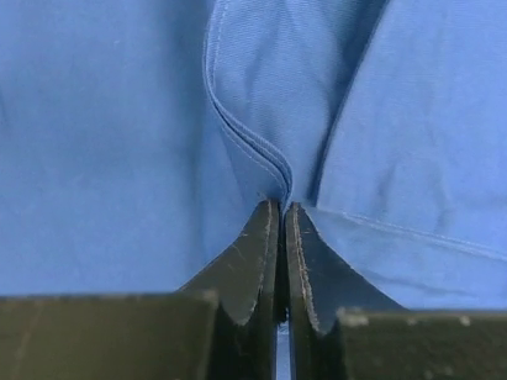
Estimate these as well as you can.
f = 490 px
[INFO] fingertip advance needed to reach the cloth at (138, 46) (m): 0.057
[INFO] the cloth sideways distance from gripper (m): 0.051 to the left
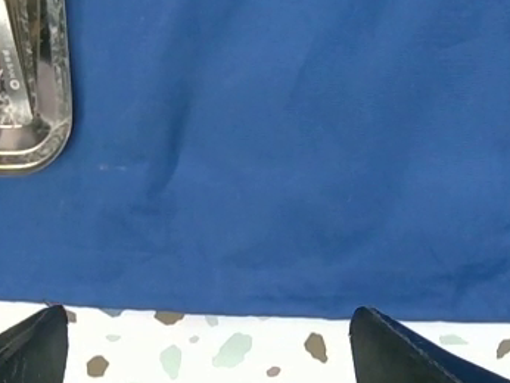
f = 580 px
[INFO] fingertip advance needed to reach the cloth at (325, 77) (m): 0.148
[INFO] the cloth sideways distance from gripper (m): 0.052 to the right
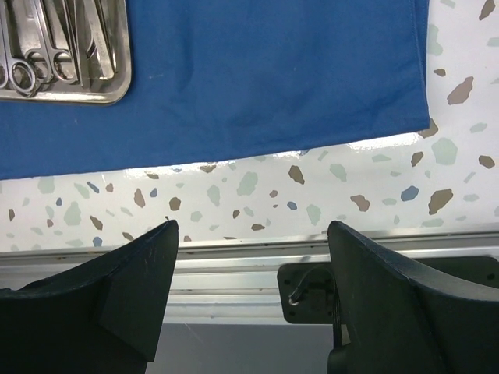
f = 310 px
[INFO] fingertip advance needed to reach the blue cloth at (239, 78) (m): 0.144
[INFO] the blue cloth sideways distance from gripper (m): 0.012 to the left
